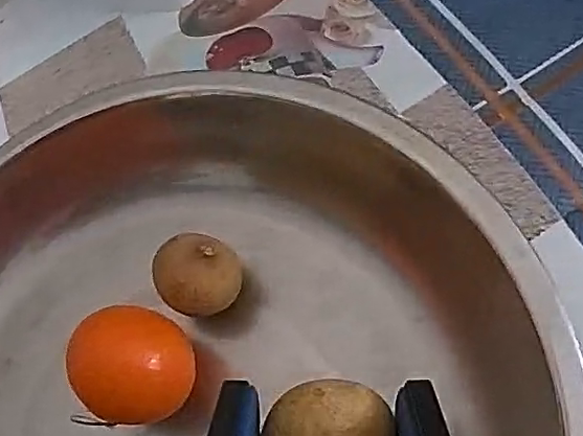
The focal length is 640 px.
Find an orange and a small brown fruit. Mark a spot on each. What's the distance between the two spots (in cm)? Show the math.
Orange: pixel (127, 354), depth ~ 16.3 cm
Small brown fruit: pixel (197, 269), depth ~ 18.0 cm
Difference across the image ~ 2.7 cm
Depth difference = 18.0 - 16.3 = 1.7 cm
Total distance = sqrt(difference across the image**2 + depth difference**2) = sqrt(2.7**2 + 1.7**2) = 3.2 cm
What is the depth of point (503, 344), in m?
0.16
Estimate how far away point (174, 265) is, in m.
0.18
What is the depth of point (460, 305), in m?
0.17
